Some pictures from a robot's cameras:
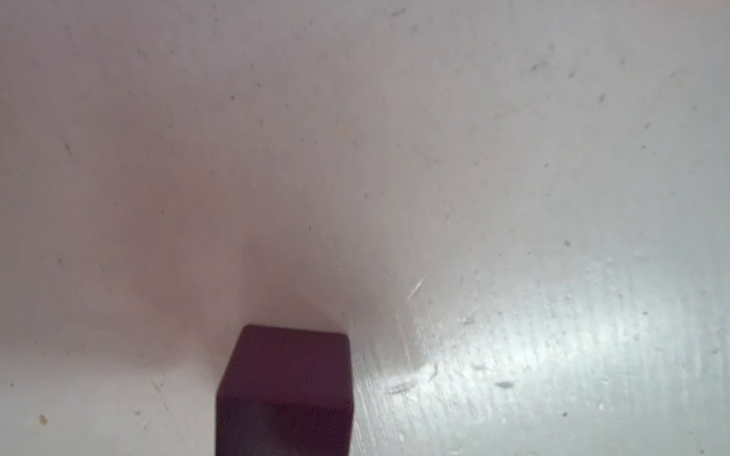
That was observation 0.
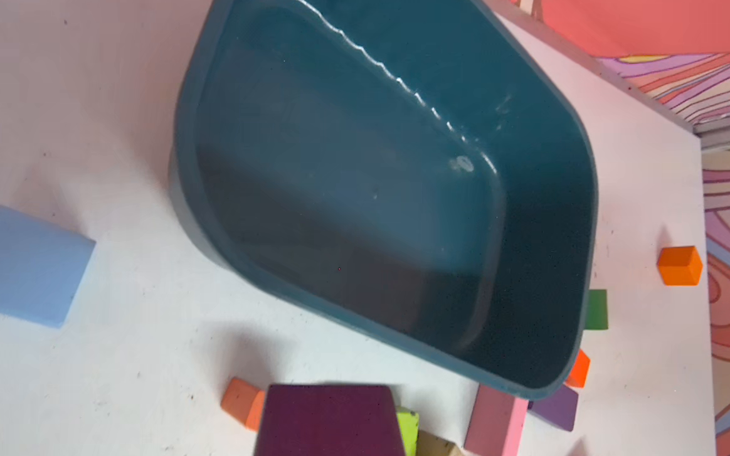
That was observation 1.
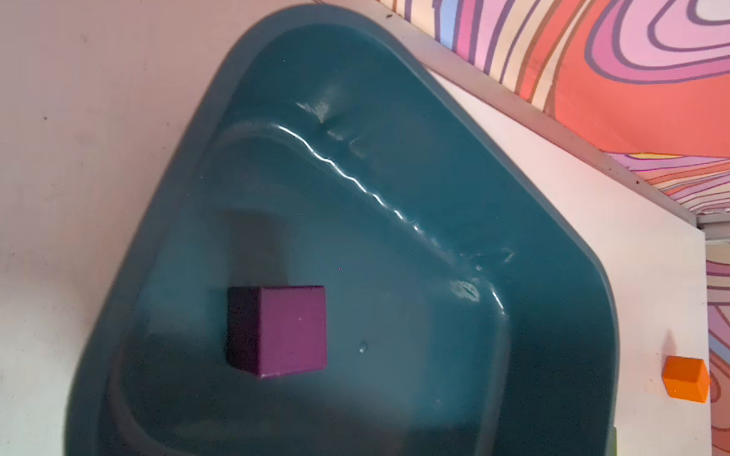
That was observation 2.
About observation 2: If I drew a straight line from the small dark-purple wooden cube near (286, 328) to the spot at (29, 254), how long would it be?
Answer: 3.4 in
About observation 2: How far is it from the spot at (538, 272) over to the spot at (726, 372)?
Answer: 21.1 in
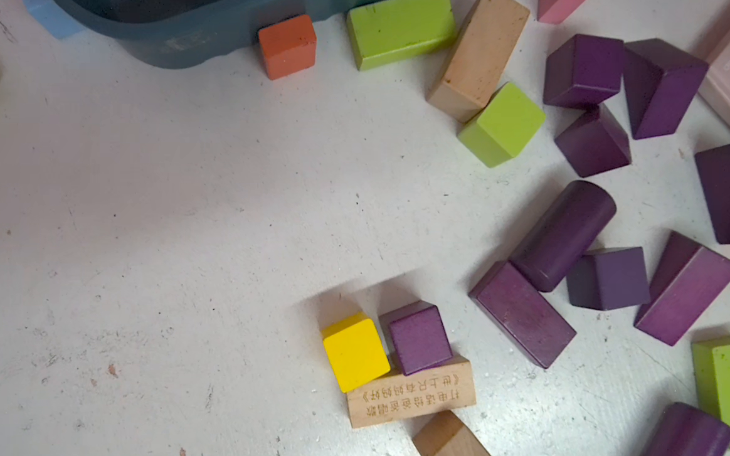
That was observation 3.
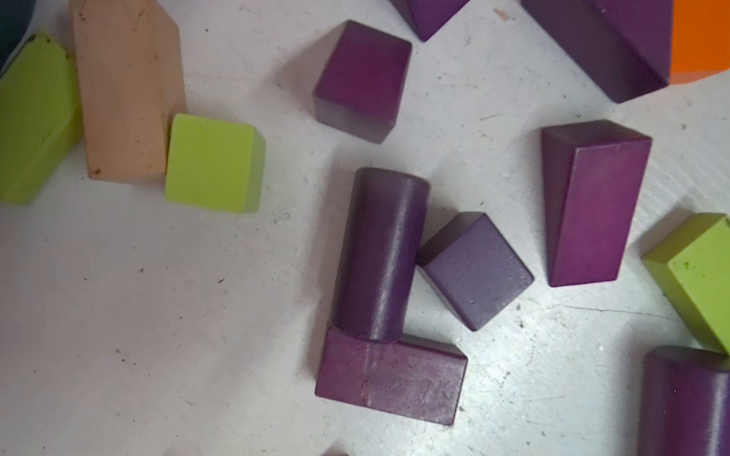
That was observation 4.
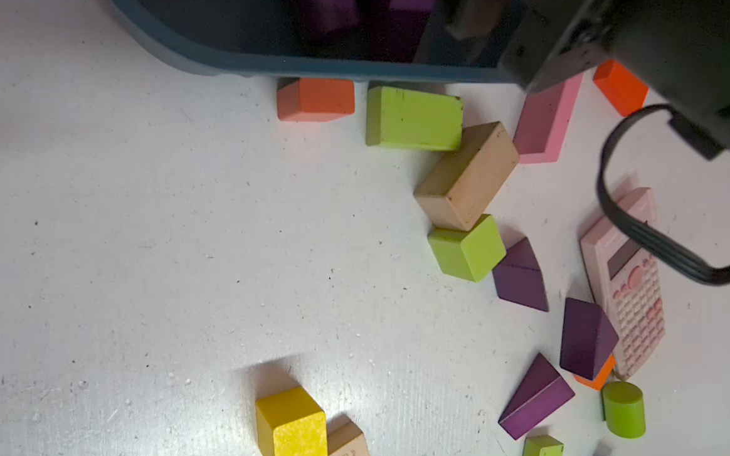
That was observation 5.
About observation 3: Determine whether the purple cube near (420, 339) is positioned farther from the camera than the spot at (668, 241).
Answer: No
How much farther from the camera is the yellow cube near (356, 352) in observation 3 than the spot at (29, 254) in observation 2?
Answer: 3.9 in
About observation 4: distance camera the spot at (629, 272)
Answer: 7.5 in
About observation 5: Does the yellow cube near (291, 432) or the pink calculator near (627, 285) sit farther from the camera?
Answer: The pink calculator
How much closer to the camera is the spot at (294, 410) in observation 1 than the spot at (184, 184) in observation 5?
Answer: 4.2 in
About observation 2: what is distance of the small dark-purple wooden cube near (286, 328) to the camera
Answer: 5.9 in
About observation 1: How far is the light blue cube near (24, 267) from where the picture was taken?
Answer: 4.7 in
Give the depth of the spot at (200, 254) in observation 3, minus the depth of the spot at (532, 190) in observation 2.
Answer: 1.2 in
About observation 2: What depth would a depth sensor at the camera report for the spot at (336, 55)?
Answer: 5.7 in
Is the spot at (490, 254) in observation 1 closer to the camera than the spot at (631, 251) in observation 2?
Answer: Yes
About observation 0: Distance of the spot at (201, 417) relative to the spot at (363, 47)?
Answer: 4.0 in
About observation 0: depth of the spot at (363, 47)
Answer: 3.8 in
